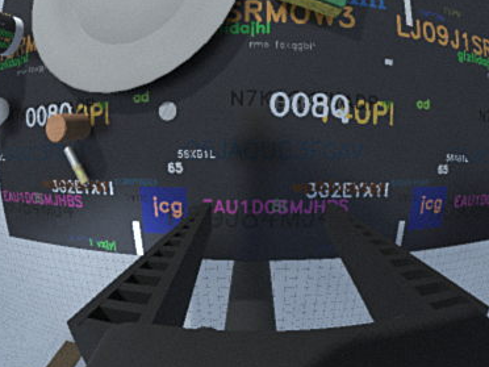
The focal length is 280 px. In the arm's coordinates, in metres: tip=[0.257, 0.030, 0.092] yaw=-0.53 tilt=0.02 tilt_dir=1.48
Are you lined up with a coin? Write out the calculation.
Coin: at (167, 111)
Going straight down, the gripper lands at: (262, 173)
Offset right in the picture: about -0.092 m
Offset up in the picture: about 0.061 m
Picture right, in the arm's axes = (cos(yaw), sin(yaw)) = (cos(-0.53), sin(-0.53)) = (0.863, -0.506)
Picture up, in the arm's axes = (-sin(yaw), cos(yaw)) = (0.506, 0.863)
Move = offset right * picture right + offset up * picture up = -0.092 * (0.863, -0.506) + 0.061 * (0.506, 0.863) = (-0.049, 0.099) m
New position = tip + move = (0.257, 0.030) + (-0.049, 0.099) = (0.208, 0.129) m
Length of the move = sqrt((-0.049)^2 + 0.099^2) = 0.110 m
Lined up (within 0.02 m)? 0.110 >= 0.02, so no
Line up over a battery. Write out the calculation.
Battery: at (76, 166)
Going straight down, the gripper lands at: (262, 173)
Offset right in the picture: about -0.198 m
Offset up in the picture: about 0.007 m
Picture right, in the arm's axes = (cos(yaw), sin(yaw)) = (cos(-0.53), sin(-0.53)) = (0.863, -0.506)
Picture up, in the arm's axes = (-sin(yaw), cos(yaw)) = (0.506, 0.863)
Move = offset right * picture right + offset up * picture up = -0.198 * (0.863, -0.506) + 0.007 * (0.506, 0.863) = (-0.167, 0.106) m
New position = tip + move = (0.257, 0.030) + (-0.167, 0.106) = (0.090, 0.136) m
Length of the move = sqrt((-0.167)^2 + 0.106^2) = 0.198 m
Lined up already (within 0.02 m)? 0.198 >= 0.02, so no
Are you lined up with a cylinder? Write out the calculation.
Cylinder: at (67, 128)
Going straight down, the gripper lands at: (262, 173)
Offset right in the picture: about -0.180 m
Offset up in the picture: about 0.049 m
Picture right, in the arm's axes = (cos(yaw), sin(yaw)) = (cos(-0.53), sin(-0.53)) = (0.863, -0.506)
Picture up, in the arm's axes = (-sin(yaw), cos(yaw)) = (0.506, 0.863)
Move = offset right * picture right + offset up * picture up = -0.180 * (0.863, -0.506) + 0.049 * (0.506, 0.863) = (-0.131, 0.133) m
New position = tip + move = (0.257, 0.030) + (-0.131, 0.133) = (0.126, 0.163) m
Length of the move = sqrt((-0.131)^2 + 0.133^2) = 0.187 m
Lined up (within 0.02 m)? 0.187 >= 0.02, so no
